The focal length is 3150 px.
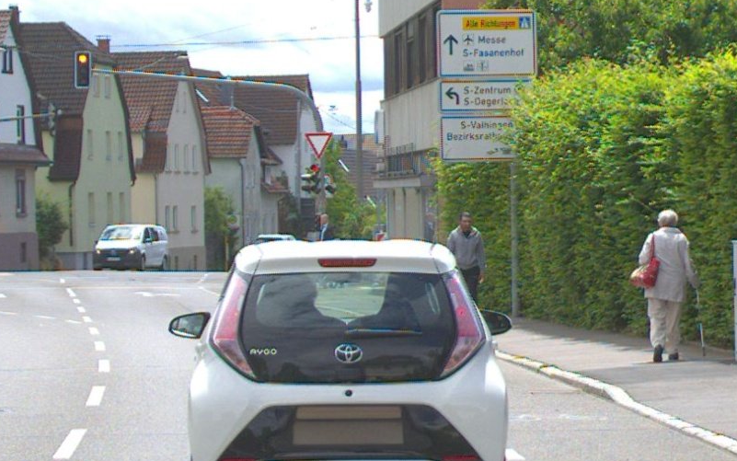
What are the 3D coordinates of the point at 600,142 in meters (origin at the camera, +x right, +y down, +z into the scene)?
(2.96, -1.12, 40.26)

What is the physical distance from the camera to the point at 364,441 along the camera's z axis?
15.3 meters

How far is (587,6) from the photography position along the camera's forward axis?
51736 mm

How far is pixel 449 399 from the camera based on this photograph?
15200 mm

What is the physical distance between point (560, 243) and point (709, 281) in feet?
40.9

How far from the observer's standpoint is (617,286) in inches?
1627

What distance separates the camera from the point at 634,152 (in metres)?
38.5

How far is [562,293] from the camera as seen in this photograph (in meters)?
46.3

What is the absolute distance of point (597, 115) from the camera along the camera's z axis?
135ft

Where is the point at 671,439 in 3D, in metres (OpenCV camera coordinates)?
(2.22, 1.53, 23.12)

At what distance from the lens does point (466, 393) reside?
15208mm

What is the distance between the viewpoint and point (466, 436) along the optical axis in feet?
49.7

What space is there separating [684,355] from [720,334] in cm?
370

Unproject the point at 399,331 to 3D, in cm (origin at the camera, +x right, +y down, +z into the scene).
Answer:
(16, 49, 1546)
